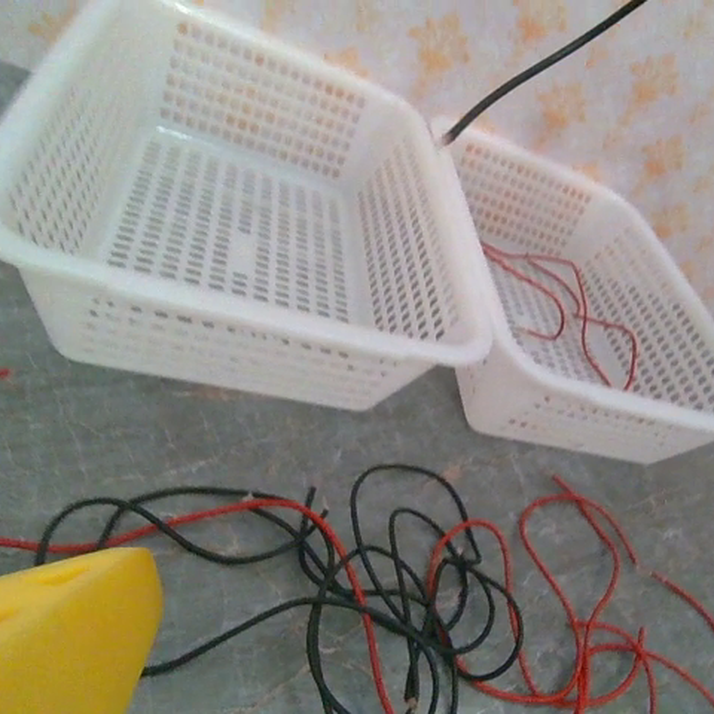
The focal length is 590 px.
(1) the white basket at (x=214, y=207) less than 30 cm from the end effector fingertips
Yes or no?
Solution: no
